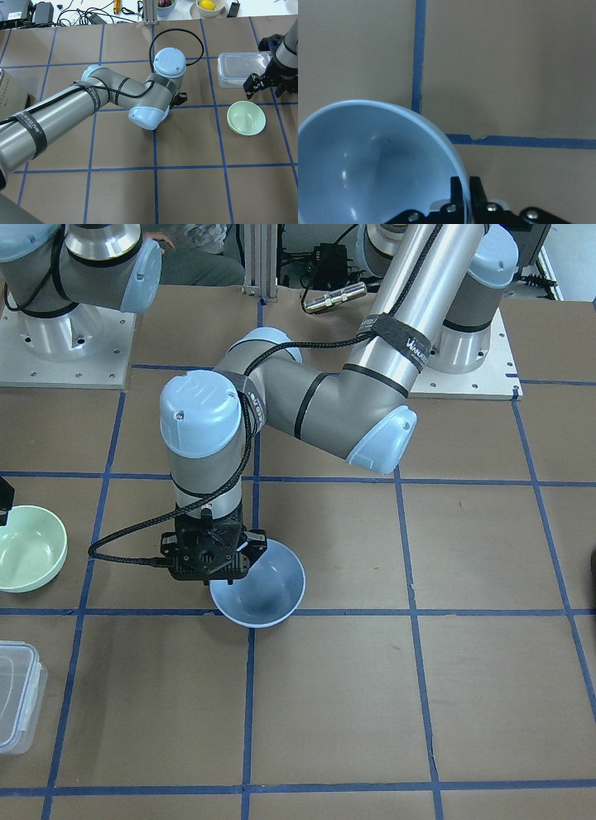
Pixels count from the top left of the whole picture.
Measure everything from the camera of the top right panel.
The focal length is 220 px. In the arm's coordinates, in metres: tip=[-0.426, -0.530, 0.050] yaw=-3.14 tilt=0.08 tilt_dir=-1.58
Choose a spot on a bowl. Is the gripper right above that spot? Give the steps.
Bowl: at (367, 163)
Spot straight below the gripper: (465, 190)
Error right in the image: about -0.088 m
Error up in the image: about 0.009 m
Image right, in the arm's axes = (cos(yaw), sin(yaw)) = (cos(-3.14), sin(-3.14)) = (-1.000, -0.002)
Image up, in the arm's axes = (-sin(yaw), cos(yaw)) = (0.002, -1.000)
Move = error right * image right + error up * image up = -0.088 * (-1.000, -0.002) + 0.009 * (0.002, -1.000) = (0.088, -0.009) m
Goal = tip + move = (-0.426, -0.530) + (0.088, -0.009) = (-0.338, -0.539) m
Length of the move = sqrt(0.088^2 + (-0.009)^2) = 0.088 m
Lined up (within 0.02 m)? 0.088 >= 0.02, so no
